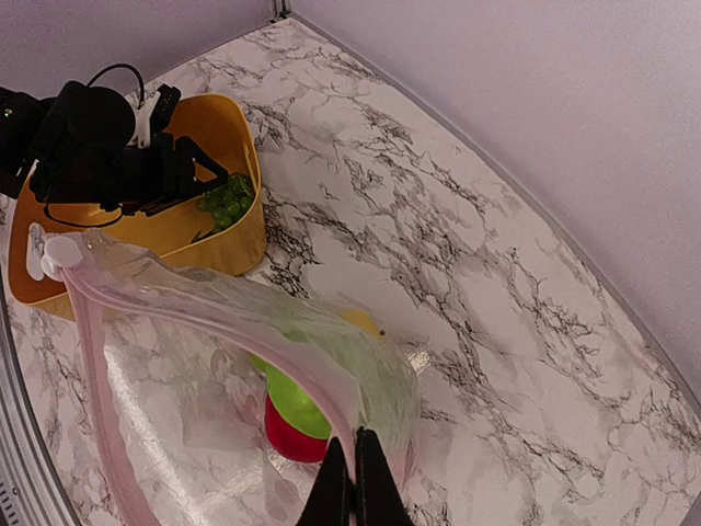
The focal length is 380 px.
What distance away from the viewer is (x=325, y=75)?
1.919 ft

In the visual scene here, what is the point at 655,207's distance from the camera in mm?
319

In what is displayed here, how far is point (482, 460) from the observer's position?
336mm

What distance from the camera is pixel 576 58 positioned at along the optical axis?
1.024ft

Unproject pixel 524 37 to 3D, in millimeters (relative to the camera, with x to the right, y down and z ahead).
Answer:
(213, -259, 352)

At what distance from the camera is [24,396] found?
35.3 cm

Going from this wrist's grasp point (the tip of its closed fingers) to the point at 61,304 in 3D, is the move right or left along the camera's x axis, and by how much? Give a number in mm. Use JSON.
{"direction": "left", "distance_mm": 286}

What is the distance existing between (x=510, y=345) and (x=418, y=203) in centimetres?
20.8

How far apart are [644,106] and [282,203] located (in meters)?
0.437

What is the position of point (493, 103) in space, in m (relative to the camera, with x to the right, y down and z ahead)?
(0.208, -0.213, 0.457)

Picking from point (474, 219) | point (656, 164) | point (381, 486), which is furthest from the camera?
point (474, 219)

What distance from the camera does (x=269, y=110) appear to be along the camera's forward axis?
54.8 centimetres

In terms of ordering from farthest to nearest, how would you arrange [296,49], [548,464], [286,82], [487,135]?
[296,49]
[286,82]
[487,135]
[548,464]

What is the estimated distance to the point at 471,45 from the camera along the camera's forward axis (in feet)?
1.396

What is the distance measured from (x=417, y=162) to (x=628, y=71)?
0.981 feet

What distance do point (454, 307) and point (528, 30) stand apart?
0.336 m

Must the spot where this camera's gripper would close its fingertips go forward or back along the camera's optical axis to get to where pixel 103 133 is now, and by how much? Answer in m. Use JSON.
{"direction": "forward", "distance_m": 0.138}

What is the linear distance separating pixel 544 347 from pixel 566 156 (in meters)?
0.236

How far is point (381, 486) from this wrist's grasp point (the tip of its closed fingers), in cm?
2.6

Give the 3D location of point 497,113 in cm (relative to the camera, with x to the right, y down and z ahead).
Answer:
(21.4, -20.0, 46.0)

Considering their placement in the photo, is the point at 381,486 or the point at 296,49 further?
the point at 296,49

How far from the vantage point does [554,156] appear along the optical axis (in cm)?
41.7

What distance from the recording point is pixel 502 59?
40.1 centimetres

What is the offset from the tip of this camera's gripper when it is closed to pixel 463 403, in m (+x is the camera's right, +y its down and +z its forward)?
(0.128, 0.099, 0.270)

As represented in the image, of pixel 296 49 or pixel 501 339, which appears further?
pixel 296 49

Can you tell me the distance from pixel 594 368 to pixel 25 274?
67.3 centimetres

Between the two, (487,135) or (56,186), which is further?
(487,135)
